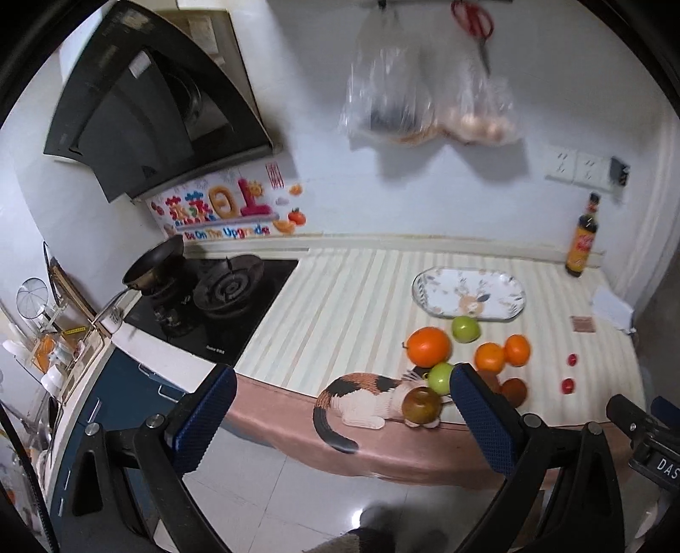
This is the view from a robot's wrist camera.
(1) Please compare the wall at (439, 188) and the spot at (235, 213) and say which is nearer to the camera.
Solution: The wall at (439, 188).
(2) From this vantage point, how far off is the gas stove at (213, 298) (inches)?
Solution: 27.4 inches.
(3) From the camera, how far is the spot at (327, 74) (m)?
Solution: 0.423 meters.
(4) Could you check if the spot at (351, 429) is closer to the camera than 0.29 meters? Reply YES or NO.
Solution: NO.
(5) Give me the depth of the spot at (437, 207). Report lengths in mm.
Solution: 595 millimeters.
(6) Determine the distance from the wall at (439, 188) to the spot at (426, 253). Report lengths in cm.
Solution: 19.2 centimeters.
